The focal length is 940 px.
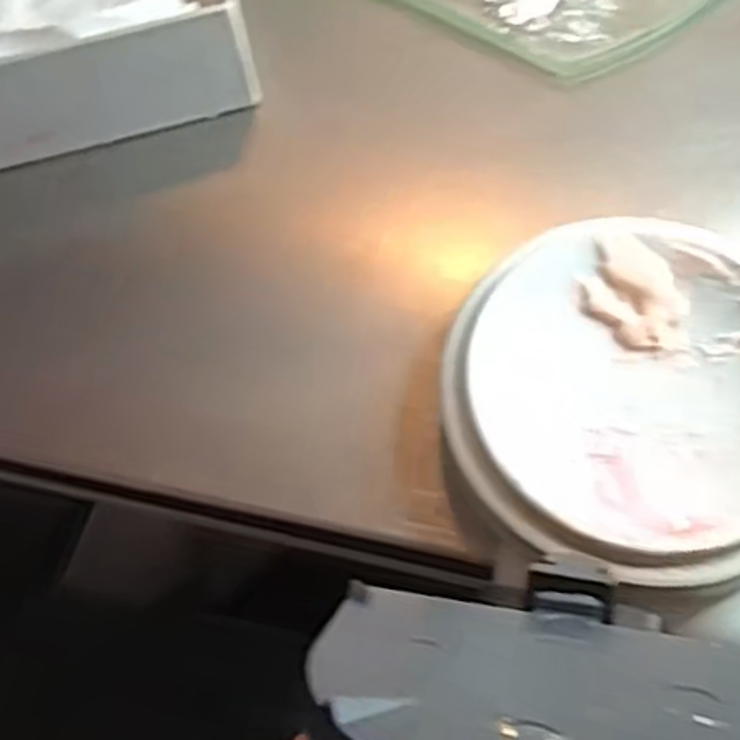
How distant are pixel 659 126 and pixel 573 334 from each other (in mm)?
90

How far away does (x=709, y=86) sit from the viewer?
28.1cm

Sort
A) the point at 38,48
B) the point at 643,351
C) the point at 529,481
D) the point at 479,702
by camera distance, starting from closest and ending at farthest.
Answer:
the point at 479,702, the point at 529,481, the point at 643,351, the point at 38,48

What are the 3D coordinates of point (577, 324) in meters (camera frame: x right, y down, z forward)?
(0.051, -0.011, 0.230)

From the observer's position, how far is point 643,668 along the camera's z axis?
143 millimetres

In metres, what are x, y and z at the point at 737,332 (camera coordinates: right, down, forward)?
(0.089, -0.009, 0.224)

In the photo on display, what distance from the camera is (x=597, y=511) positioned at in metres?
0.204

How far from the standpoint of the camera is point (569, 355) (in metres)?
0.227

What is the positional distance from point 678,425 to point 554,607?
7.5cm

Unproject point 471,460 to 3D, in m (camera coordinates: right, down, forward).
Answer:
(0.023, 0.020, 0.212)

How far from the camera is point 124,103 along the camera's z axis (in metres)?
0.276

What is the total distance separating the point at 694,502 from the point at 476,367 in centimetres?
5.6

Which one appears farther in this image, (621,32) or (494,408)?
(621,32)

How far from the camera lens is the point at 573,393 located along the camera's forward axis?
0.224 meters

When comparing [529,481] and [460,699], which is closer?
[460,699]

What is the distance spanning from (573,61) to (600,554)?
0.159m

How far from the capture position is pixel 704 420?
0.219 metres

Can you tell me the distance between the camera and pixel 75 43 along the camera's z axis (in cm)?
25.2

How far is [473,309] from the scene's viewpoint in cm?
22.7

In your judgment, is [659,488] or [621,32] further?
[621,32]

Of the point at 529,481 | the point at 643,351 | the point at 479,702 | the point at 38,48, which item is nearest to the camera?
the point at 479,702

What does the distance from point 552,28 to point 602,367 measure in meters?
0.124

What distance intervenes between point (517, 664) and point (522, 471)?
72mm
